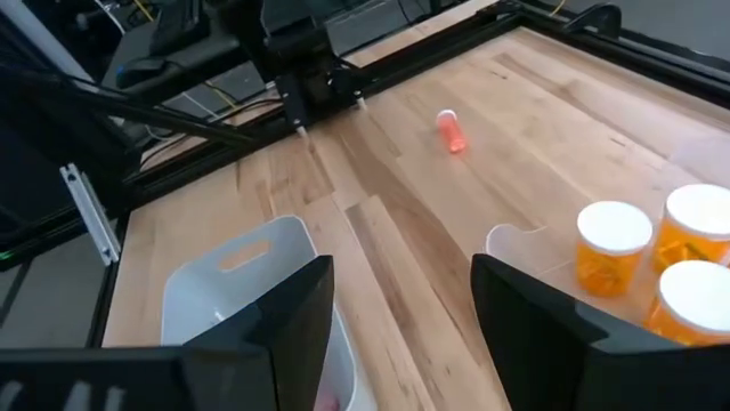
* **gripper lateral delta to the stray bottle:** right by 8.7 cm
